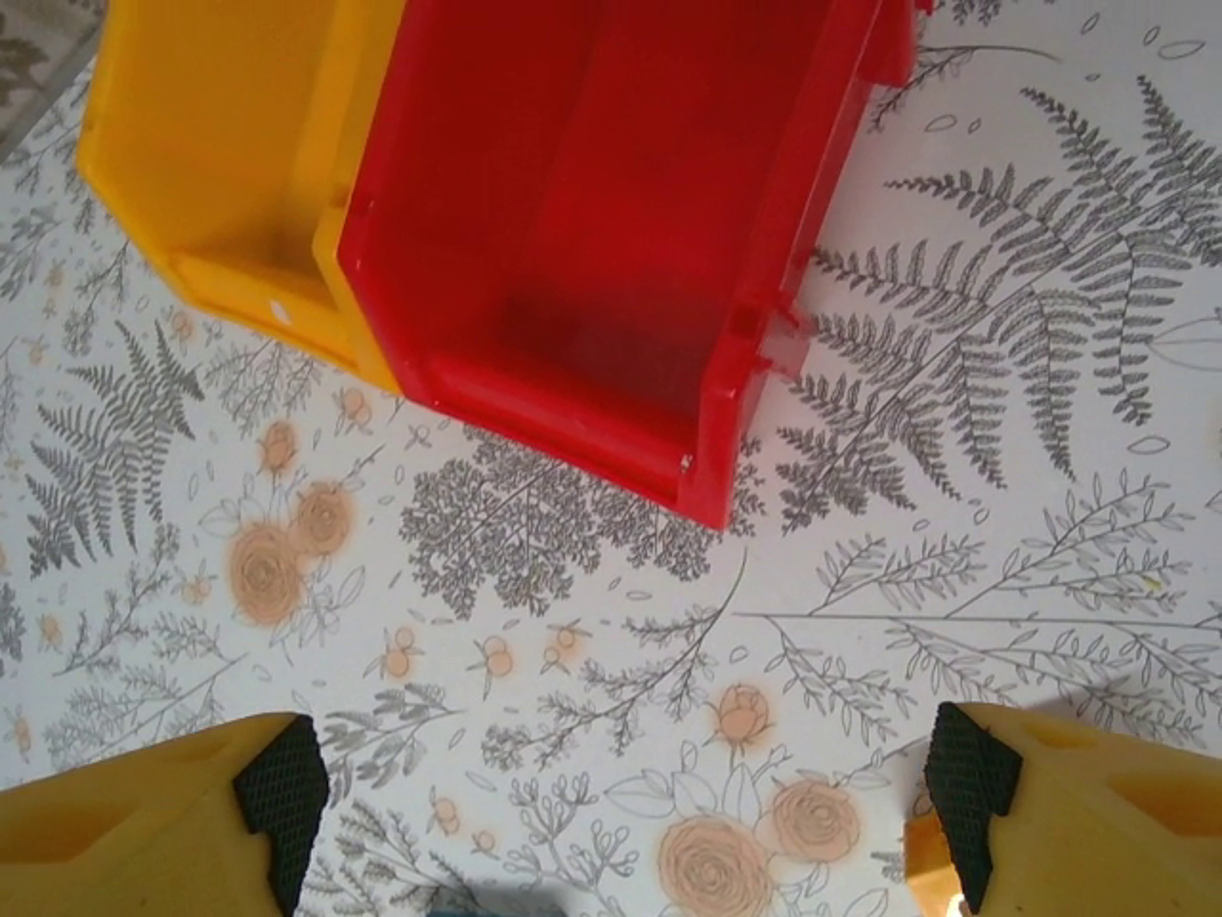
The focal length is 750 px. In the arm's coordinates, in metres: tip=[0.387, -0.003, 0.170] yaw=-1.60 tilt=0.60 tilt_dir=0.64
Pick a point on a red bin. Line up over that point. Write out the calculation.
Red bin: at (554, 392)
Spot straight below the gripper: (813, 577)
Gap right in the picture ≈ -0.068 m
Gap up in the picture ≈ 0.058 m
Picture right, in the arm's axes = (cos(yaw), sin(yaw)) = (cos(-1.60), sin(-1.60)) = (-0.029, -1.000)
Picture up, in the arm's axes = (-sin(yaw), cos(yaw)) = (1.000, -0.029)
Move = gap right * picture right + gap up * picture up = -0.068 * (-0.029, -1.000) + 0.058 * (1.000, -0.029) = (0.060, 0.066) m
Goal = tip + move = (0.387, -0.003) + (0.060, 0.066) = (0.447, 0.063) m
Length of the move = sqrt(0.060^2 + 0.066^2) = 0.089 m
Lined up to begin with (within 0.02 m)? 0.089 >= 0.02, so no
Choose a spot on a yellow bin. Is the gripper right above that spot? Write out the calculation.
Yellow bin: at (249, 287)
Spot straight below the gripper: (813, 577)
Gap right in the picture ≈ -0.189 m
Gap up in the picture ≈ 0.103 m
Picture right, in the arm's axes = (cos(yaw), sin(yaw)) = (cos(-1.60), sin(-1.60)) = (-0.029, -1.000)
Picture up, in the arm's axes = (-sin(yaw), cos(yaw)) = (1.000, -0.029)
Move = gap right * picture right + gap up * picture up = -0.189 * (-0.029, -1.000) + 0.103 * (1.000, -0.029) = (0.108, 0.186) m
Goal = tip + move = (0.387, -0.003) + (0.108, 0.186) = (0.495, 0.183) m
Length of the move = sqrt(0.108^2 + 0.186^2) = 0.215 m
Lined up (within 0.02 m)? 0.215 >= 0.02, so no
